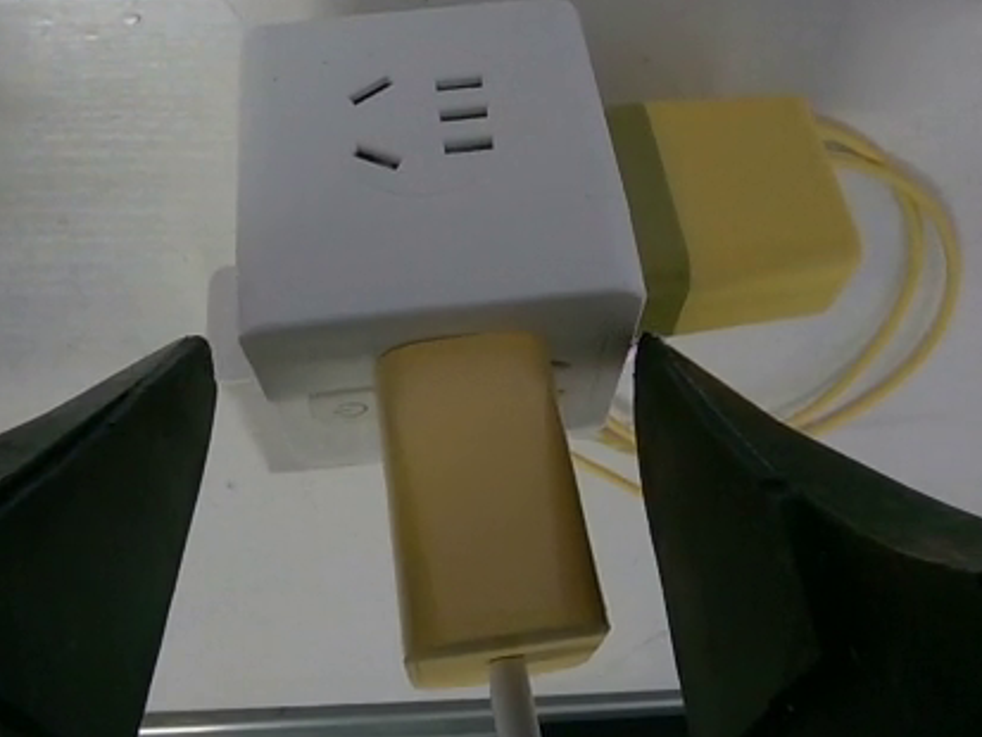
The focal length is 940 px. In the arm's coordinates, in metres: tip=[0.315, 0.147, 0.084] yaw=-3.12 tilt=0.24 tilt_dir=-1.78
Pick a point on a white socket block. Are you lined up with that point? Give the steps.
White socket block: pixel (429, 189)
Going straight down, the gripper lands at: (418, 360)
Offset right in the image ~ 0.003 m
Offset up in the image ~ 0.027 m
Image right, in the arm's axes = (cos(yaw), sin(yaw)) = (cos(-3.12), sin(-3.12)) = (-1.000, -0.022)
Image up, in the arm's axes = (-sin(yaw), cos(yaw)) = (0.022, -1.000)
Move = offset right * image right + offset up * image up = 0.003 * (-1.000, -0.022) + 0.027 * (0.022, -1.000) = (-0.002, -0.027) m
Goal = tip + move = (0.315, 0.147) + (-0.002, -0.027) = (0.313, 0.120) m
Distance to move = sqrt((-0.002)**2 + (-0.027)**2) = 0.027 m
Lined up (within 0.02 m)? 0.027 >= 0.02, so no
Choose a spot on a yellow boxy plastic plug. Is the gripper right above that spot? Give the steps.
Yellow boxy plastic plug: pixel (747, 238)
Going straight down, the gripper lands at: (418, 360)
Offset right in the image ~ 0.058 m
Offset up in the image ~ 0.007 m
Image right, in the arm's axes = (cos(yaw), sin(yaw)) = (cos(-3.12), sin(-3.12)) = (-1.000, -0.022)
Image up, in the arm's axes = (-sin(yaw), cos(yaw)) = (0.022, -1.000)
Move = offset right * image right + offset up * image up = 0.058 * (-1.000, -0.022) + 0.007 * (0.022, -1.000) = (-0.058, -0.008) m
Goal = tip + move = (0.315, 0.147) + (-0.058, -0.008) = (0.257, 0.139) m
Distance to move = sqrt((-0.058)**2 + (-0.008)**2) = 0.059 m
Lined up (within 0.02 m)? 0.059 >= 0.02, so no
